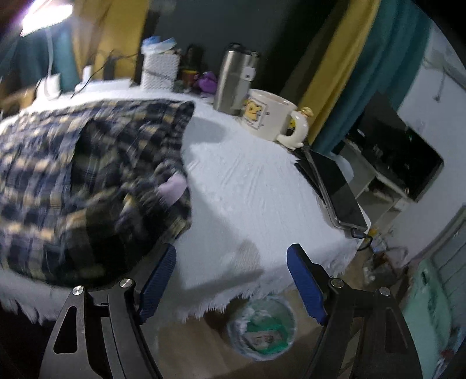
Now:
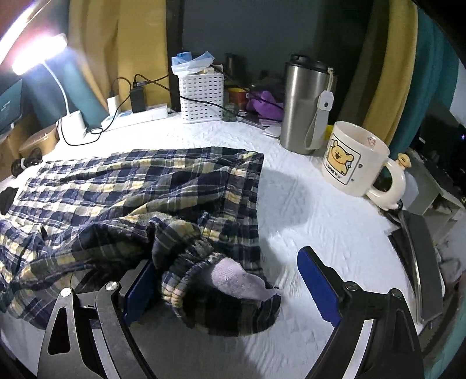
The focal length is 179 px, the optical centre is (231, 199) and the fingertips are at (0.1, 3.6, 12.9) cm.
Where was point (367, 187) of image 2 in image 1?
[277, 133]
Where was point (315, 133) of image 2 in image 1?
[237, 96]
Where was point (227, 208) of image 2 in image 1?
[161, 124]
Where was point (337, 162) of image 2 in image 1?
[250, 113]
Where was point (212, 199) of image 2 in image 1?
[153, 117]
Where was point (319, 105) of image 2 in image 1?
[241, 76]
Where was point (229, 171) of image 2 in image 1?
[167, 104]
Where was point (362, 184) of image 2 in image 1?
[272, 130]
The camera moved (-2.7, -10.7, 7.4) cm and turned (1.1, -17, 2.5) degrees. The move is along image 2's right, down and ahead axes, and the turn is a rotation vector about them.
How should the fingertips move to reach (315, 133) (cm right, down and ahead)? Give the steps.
Match in image 1: (237, 96)
Lens distortion: too large to triangulate
Estimated depth: about 23.5 cm
Right of the camera: about 12.6 cm
Down from the camera: about -9.8 cm
From the fingertips = (right, down, depth) - fingertips = (12.6, -9.8, 23.5) - (0.1, 3.6, 12.9) = (12.5, -13.4, 10.6) cm
If I closed now, would that point be between the fingertips? no
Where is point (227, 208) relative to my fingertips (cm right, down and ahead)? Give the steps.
Match in image 1: (161, 124)
Lens distortion: too large to triangulate
Estimated depth: about 17.0 cm
Right of the camera = (x - centre x) * depth / focal length = (227 - 231) * 17.0 / 179 = -0.4 cm
Down from the camera = (y - centre y) * depth / focal length = (208 - 199) * 17.0 / 179 = 0.9 cm
From the fingertips = (right, down, depth) - fingertips = (-0.4, 0.9, 17.0) - (0.1, 3.6, 12.9) = (-0.5, -2.7, 4.1) cm
If I closed now, would that point be between the fingertips? no
